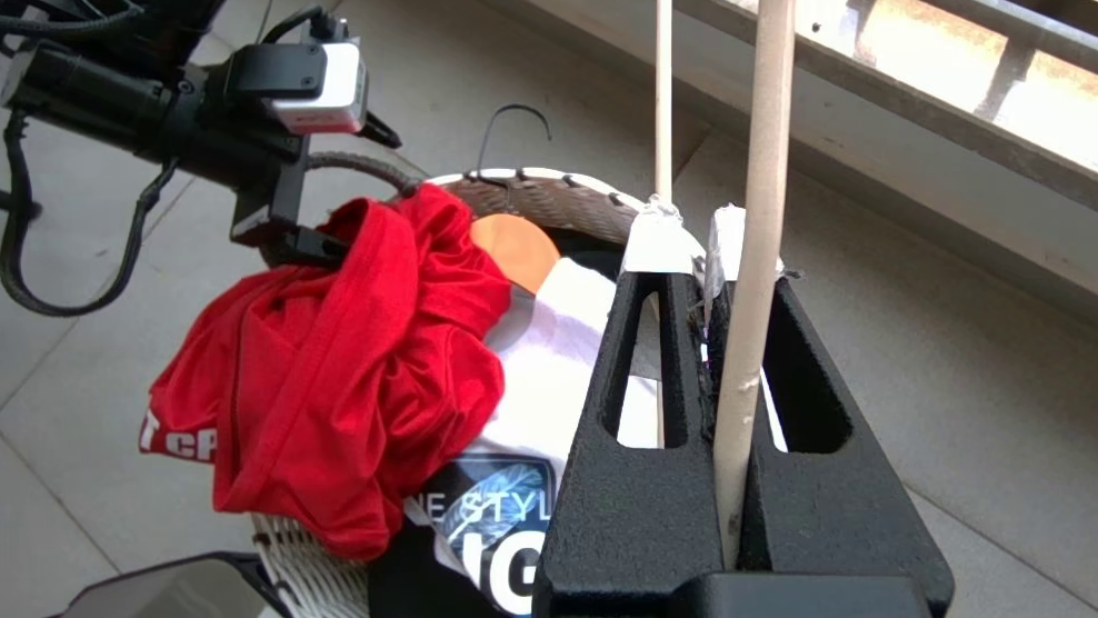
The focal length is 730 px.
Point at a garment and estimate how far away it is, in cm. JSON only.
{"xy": [328, 388], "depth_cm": 38.7}
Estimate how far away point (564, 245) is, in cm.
54.0
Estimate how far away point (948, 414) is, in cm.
73.2
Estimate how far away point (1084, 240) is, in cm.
58.5
